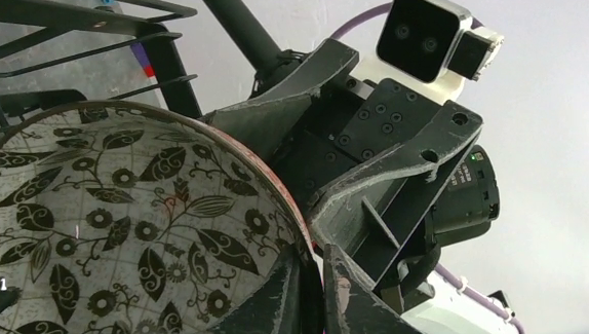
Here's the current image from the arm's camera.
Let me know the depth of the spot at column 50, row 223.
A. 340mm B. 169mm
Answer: B
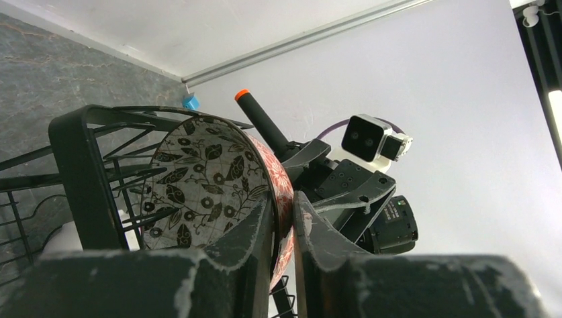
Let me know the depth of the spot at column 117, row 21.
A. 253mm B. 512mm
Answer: B
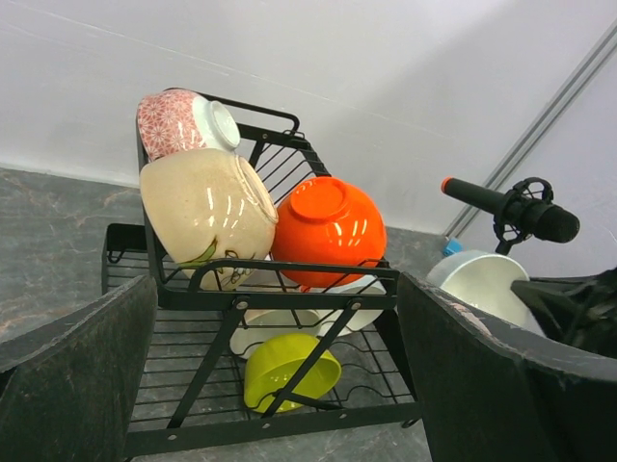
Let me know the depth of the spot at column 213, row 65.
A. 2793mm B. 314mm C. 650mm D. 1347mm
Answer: C
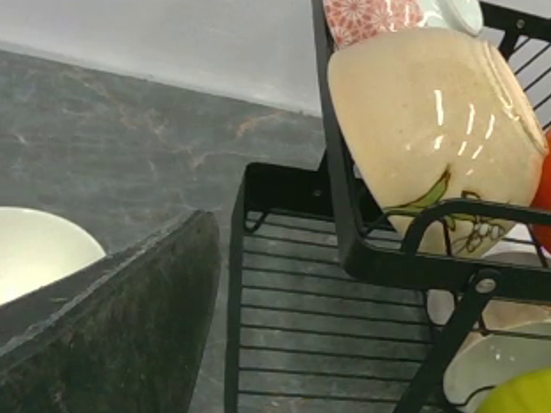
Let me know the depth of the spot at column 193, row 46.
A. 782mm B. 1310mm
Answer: A
